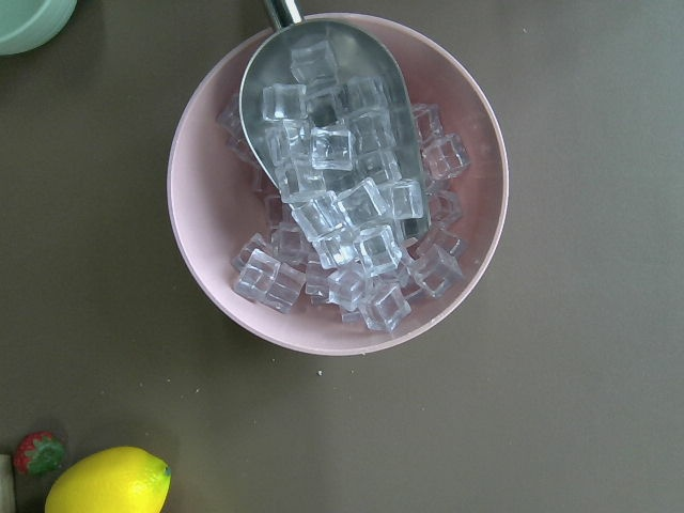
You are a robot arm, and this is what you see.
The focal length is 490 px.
extra camera distance the spot at pixel <146, 57> compared to the spot at pixel <417, 262>: 3 inches
estimated 3D distance, the spot at pixel <146, 57> to the spot at pixel <432, 439>: 15 inches
the spot at pixel <432, 439> z-depth: 15 inches
